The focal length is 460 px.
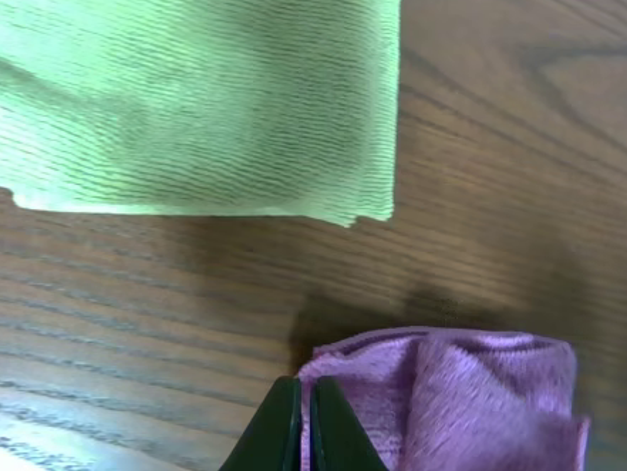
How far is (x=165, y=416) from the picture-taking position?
7.80 inches

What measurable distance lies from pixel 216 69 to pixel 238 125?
0.074 feet

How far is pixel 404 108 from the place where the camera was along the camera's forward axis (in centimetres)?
24.5

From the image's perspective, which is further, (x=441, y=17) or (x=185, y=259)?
(x=441, y=17)

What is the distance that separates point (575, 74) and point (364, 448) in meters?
0.297

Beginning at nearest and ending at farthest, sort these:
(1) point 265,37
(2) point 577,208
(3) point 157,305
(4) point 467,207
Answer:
(1) point 265,37 < (3) point 157,305 < (4) point 467,207 < (2) point 577,208

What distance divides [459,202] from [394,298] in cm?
6.5

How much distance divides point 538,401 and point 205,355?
6.37 inches

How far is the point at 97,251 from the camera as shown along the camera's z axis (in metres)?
0.193

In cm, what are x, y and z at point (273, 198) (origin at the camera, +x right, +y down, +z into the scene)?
(-1.5, -1.4, 17.1)

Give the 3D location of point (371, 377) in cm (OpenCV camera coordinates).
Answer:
(2.7, 6.8, 22.0)

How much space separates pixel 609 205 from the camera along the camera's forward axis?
287 millimetres

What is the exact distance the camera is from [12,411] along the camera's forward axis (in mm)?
179

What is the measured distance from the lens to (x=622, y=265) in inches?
11.32

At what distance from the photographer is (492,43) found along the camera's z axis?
26.5 centimetres

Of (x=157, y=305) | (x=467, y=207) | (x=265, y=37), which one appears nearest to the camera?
(x=265, y=37)

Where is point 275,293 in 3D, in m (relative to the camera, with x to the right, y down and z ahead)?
(-0.018, 0.027, 0.217)

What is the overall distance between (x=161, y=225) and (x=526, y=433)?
194 mm

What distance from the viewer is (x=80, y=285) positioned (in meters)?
0.190

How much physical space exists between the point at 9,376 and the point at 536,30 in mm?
325

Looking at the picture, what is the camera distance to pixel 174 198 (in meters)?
0.158

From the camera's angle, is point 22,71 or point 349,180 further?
point 349,180

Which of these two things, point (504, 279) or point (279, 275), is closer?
point (279, 275)
